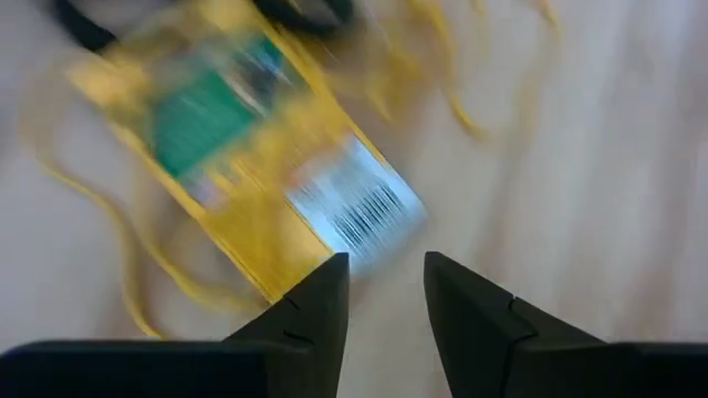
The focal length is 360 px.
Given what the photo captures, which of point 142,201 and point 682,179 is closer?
point 142,201

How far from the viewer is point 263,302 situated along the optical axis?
0.446ft

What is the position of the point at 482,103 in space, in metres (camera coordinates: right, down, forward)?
(0.061, -0.048, 0.174)

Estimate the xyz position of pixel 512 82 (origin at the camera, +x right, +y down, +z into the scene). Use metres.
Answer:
(0.079, -0.061, 0.180)

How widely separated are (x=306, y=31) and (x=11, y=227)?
123 mm

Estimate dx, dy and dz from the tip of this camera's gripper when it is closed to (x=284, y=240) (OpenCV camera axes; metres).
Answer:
(-0.036, -0.005, 0.021)

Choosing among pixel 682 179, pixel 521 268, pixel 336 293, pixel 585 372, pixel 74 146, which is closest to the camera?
pixel 585 372

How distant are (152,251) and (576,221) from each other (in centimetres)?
19.2

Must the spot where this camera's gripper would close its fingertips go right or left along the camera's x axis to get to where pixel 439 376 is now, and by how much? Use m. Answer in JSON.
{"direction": "right", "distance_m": 0.025}

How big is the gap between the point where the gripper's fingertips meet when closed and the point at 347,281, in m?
0.024

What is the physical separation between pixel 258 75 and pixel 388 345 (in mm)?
119

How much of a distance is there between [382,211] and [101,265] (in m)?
0.102

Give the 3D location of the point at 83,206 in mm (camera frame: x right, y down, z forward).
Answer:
(-96, 1, 124)

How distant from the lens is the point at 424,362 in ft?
0.492

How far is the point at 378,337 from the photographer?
0.146m

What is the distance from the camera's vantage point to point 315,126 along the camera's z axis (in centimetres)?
13.9

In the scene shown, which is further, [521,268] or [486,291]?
[521,268]

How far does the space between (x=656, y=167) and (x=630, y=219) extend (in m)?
0.038

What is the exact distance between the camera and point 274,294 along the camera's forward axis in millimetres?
128

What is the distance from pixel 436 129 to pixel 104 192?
13.6 centimetres

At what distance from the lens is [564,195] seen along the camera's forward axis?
18.0 centimetres

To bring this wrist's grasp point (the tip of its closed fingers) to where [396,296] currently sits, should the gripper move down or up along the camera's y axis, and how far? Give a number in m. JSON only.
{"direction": "down", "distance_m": 0.020}

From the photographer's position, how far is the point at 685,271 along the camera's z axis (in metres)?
0.195

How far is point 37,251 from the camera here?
0.119 meters

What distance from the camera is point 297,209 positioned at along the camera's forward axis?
0.437 feet

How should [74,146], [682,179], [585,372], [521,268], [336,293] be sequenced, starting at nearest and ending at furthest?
[585,372] → [336,293] → [74,146] → [521,268] → [682,179]

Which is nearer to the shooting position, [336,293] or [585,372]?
[585,372]
